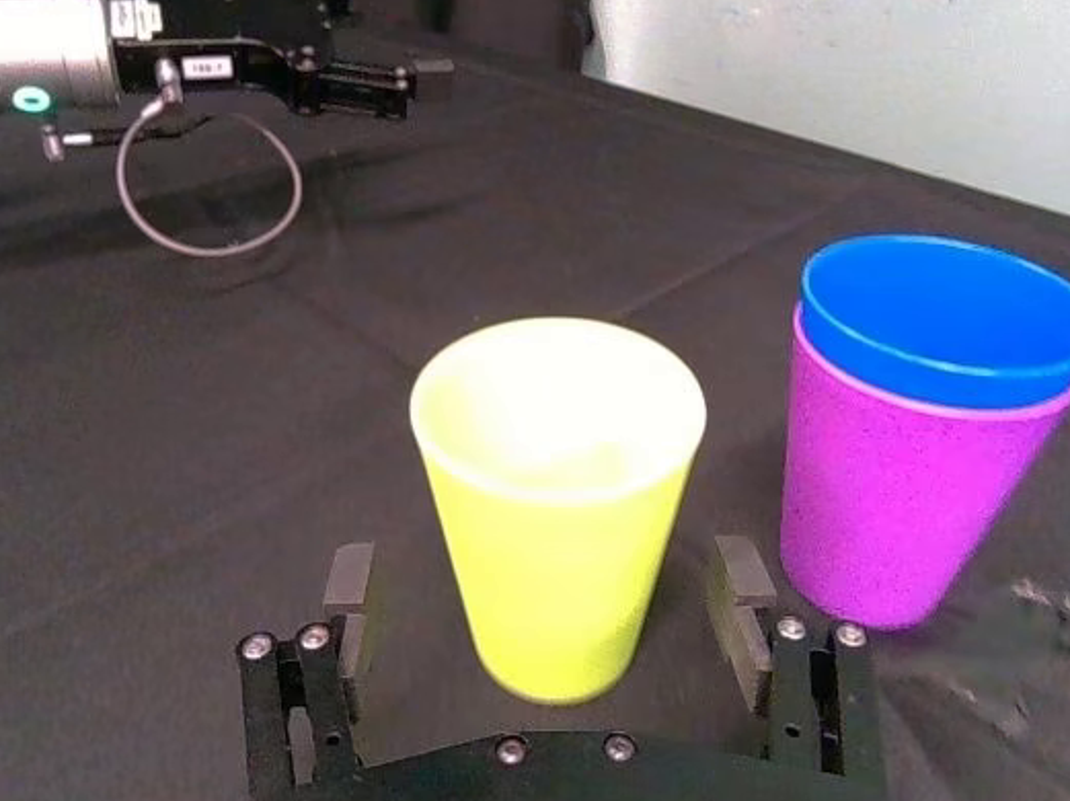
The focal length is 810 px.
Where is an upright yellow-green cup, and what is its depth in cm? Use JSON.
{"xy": [557, 508], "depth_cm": 15.1}
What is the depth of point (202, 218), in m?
0.459
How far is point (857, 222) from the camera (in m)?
0.429
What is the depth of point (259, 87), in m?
0.378
